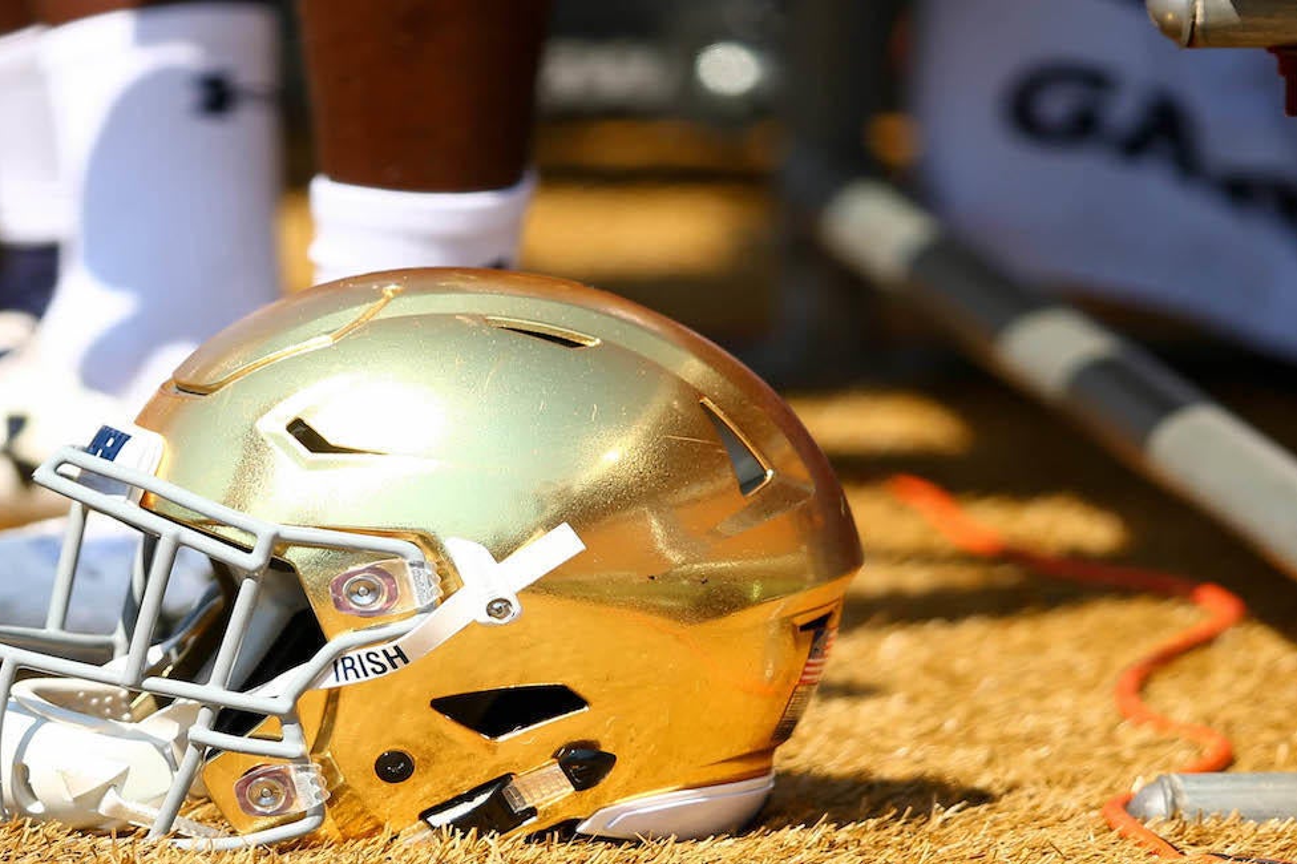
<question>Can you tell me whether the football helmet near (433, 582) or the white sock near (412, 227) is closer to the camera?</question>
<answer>the football helmet</answer>
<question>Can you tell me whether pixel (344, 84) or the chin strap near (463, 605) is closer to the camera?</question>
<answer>the chin strap near (463, 605)</answer>
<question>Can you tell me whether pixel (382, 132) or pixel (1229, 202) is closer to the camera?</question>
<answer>pixel (382, 132)</answer>
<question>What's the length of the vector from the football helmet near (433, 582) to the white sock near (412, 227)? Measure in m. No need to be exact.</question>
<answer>0.3 m</answer>
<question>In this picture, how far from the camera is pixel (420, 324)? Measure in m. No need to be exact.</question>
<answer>1.1 m</answer>
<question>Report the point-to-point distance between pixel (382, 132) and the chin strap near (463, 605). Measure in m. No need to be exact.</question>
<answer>0.3 m</answer>
